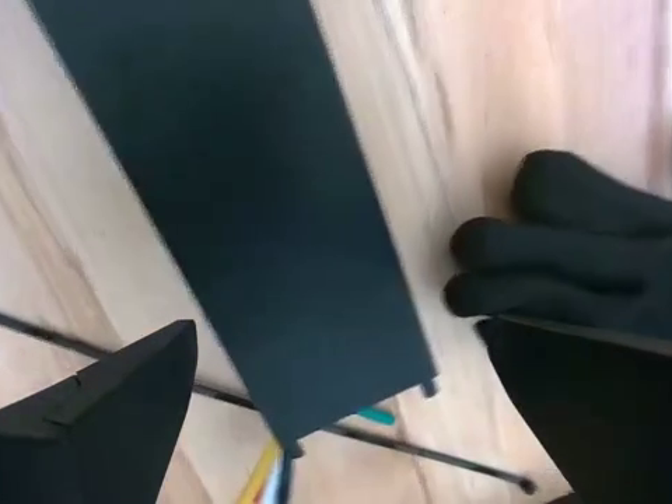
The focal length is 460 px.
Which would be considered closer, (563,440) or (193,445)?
(563,440)

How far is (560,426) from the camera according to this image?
8.9 centimetres

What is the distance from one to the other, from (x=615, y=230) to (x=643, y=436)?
0.418ft

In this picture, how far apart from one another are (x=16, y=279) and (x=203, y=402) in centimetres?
8.0

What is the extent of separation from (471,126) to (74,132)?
0.13m

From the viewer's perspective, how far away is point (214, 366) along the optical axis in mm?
170

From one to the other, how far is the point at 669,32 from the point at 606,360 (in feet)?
0.51

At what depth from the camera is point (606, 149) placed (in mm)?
183

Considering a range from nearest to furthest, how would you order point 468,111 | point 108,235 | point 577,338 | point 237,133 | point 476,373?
point 577,338 → point 237,133 → point 108,235 → point 468,111 → point 476,373

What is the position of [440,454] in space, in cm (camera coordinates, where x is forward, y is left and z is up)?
(21.8, -4.9, -9.5)

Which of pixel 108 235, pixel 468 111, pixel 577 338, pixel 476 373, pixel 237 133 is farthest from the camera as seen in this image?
pixel 476 373

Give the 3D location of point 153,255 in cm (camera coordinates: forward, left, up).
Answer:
(14.9, 6.1, -0.1)

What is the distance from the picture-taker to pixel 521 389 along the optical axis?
100 mm

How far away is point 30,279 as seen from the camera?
5.54 inches

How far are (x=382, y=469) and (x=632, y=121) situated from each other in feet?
0.58

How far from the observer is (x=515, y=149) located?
17.3 centimetres

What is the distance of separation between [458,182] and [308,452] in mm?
129

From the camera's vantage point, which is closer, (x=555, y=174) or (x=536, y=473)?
(x=555, y=174)

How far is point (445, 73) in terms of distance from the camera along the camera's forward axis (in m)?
0.16

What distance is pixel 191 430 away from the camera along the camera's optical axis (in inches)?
6.98

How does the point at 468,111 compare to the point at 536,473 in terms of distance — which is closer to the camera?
the point at 468,111

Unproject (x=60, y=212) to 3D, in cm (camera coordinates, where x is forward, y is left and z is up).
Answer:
(13.7, 8.7, 1.3)

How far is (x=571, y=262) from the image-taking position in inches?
6.87
